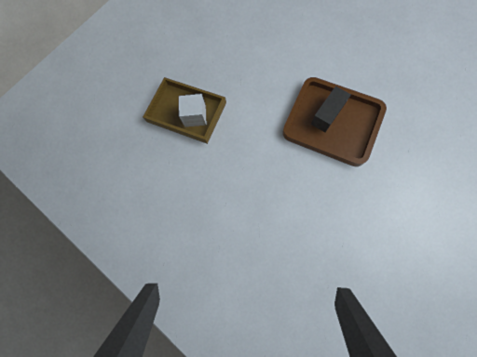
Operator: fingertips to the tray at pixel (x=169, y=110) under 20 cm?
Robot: No
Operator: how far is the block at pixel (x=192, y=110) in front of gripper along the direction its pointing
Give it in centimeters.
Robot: 29.3 cm
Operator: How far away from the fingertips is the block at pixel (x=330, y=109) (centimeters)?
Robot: 31.7 cm
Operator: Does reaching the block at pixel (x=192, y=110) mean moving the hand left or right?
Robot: Left
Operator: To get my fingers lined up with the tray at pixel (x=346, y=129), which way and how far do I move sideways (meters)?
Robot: Right by 0.139 m
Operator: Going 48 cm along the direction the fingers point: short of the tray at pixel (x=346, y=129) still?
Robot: No
